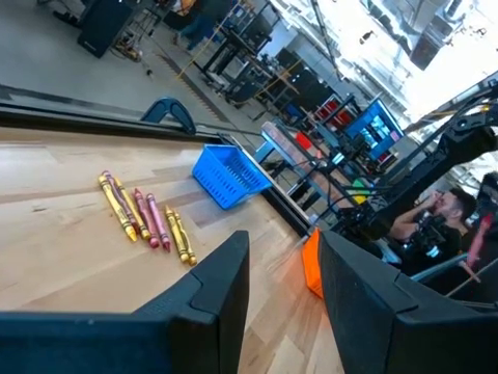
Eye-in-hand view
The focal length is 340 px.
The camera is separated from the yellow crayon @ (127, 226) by 35.2 centimeters.
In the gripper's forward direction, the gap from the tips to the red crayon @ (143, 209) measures 26.7 centimeters.
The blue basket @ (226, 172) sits 44.4 centimeters from the gripper's fingertips.
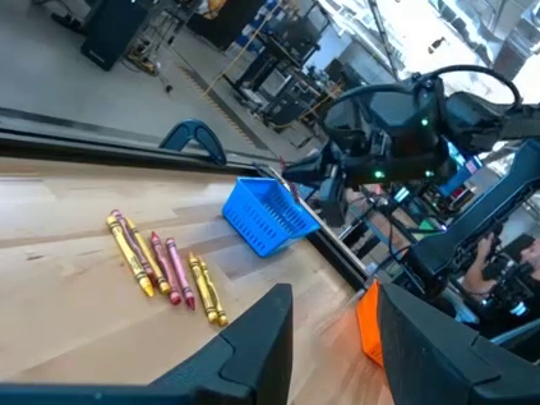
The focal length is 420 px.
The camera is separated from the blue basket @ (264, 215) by 54.9 centimeters.
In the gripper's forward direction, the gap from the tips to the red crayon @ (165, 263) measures 25.9 centimeters.
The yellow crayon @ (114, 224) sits 32.7 centimeters from the gripper's fingertips.
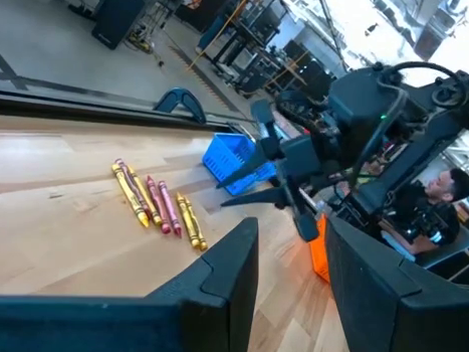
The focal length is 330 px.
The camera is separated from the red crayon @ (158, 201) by 38.9 centimeters.
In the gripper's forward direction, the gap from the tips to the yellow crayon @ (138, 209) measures 22.4 centimeters.
